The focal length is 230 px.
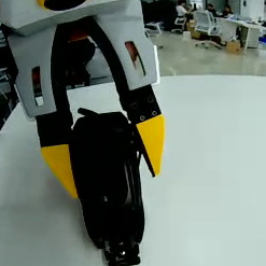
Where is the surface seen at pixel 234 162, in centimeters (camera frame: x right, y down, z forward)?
(11.3, 3.1, 23.6)

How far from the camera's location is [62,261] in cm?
15.3

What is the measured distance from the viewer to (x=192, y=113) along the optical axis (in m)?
0.350

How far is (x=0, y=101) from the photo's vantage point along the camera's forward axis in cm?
95.1

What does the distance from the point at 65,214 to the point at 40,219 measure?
0.084 ft

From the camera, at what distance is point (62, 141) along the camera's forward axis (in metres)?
0.151

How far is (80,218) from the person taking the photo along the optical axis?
0.627 ft

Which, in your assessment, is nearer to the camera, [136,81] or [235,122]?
[136,81]

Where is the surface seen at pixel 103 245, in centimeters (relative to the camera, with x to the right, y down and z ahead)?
(-2.3, 8.4, 15.7)

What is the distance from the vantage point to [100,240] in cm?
15.6

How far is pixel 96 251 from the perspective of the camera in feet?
0.525

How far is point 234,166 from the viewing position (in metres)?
0.231

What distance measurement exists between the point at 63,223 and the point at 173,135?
7.07 inches

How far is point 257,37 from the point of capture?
360.7 cm

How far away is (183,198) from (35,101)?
150 mm

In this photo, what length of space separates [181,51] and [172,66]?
0.896 metres

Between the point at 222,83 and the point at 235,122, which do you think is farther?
the point at 222,83

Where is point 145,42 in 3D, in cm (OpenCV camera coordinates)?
(0.8, -6.1, 14.4)

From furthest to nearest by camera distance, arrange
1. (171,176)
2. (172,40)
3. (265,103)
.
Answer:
(172,40) → (265,103) → (171,176)

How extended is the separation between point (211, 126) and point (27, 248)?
10.77 inches

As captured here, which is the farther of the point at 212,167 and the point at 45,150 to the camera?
the point at 212,167

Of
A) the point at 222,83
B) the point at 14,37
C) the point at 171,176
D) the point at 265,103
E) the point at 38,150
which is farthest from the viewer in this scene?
the point at 222,83

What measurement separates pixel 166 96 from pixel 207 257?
0.313 m
